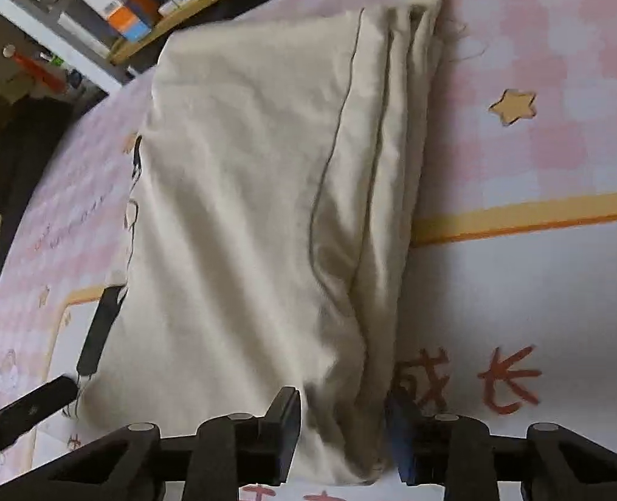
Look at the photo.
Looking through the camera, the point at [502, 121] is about 8.5 inches away.
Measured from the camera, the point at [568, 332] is 6.3 inches away.
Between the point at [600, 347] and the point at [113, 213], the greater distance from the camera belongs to the point at [113, 213].
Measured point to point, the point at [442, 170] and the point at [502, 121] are 1.7 inches apart.
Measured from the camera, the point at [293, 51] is 10.6 inches away.
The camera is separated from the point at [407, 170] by 8.4 inches.
